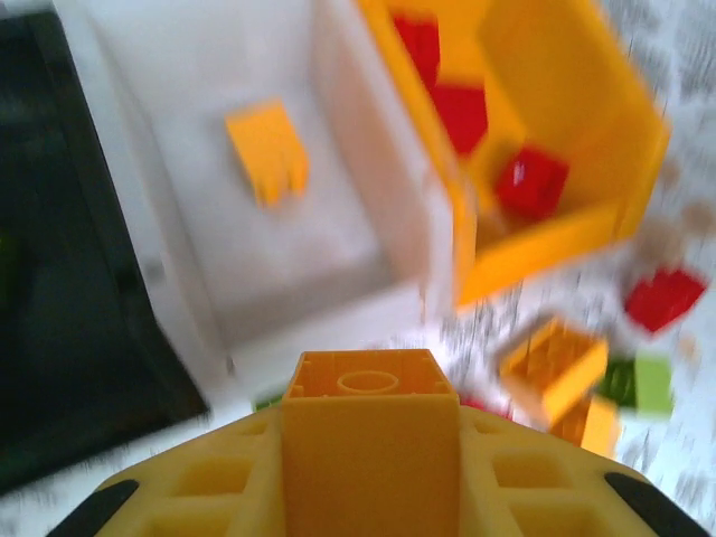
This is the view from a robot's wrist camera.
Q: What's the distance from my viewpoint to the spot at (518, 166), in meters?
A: 0.250 m
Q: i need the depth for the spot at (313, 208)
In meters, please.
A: 0.251 m
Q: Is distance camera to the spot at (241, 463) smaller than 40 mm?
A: no
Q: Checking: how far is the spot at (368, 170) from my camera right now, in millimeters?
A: 227 mm
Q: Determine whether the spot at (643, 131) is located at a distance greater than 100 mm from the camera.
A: yes
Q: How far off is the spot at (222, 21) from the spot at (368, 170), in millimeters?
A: 99 mm
